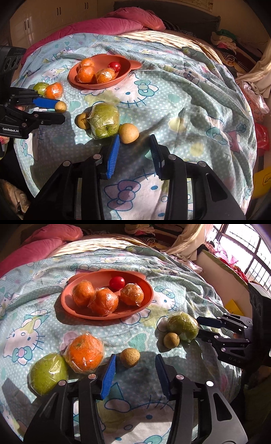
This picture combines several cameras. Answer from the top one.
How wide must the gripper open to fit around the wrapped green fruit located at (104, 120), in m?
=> roughly 0.038 metres
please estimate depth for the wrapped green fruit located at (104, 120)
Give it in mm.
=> roughly 111 millimetres
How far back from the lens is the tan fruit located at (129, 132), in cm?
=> roughly 11.9 centimetres
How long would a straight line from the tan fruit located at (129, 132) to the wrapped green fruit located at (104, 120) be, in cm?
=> roughly 3.2 centimetres
